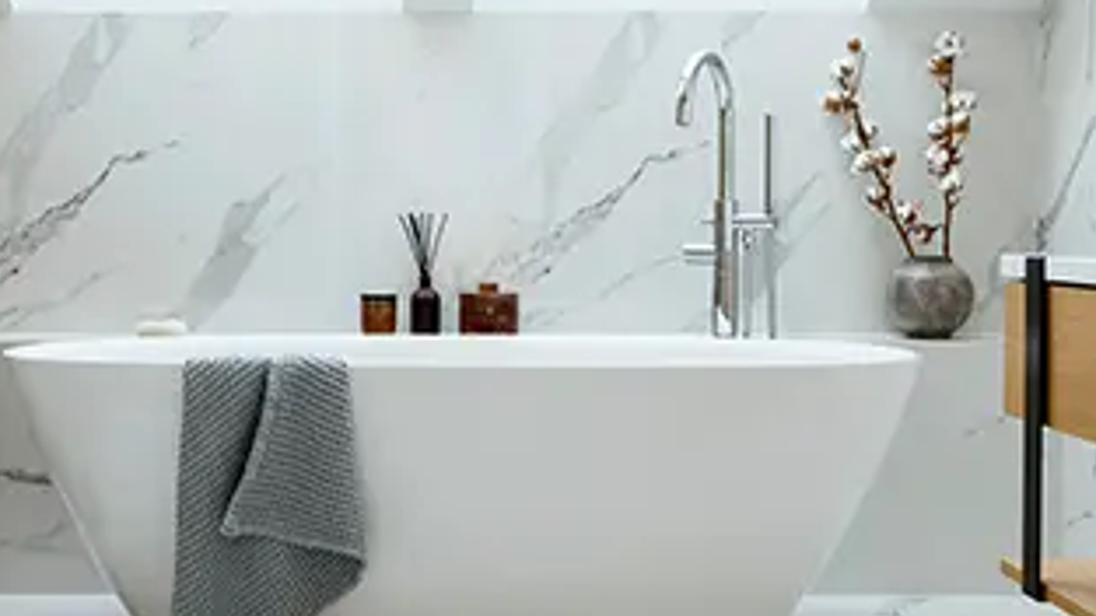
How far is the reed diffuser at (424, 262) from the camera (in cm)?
423.8
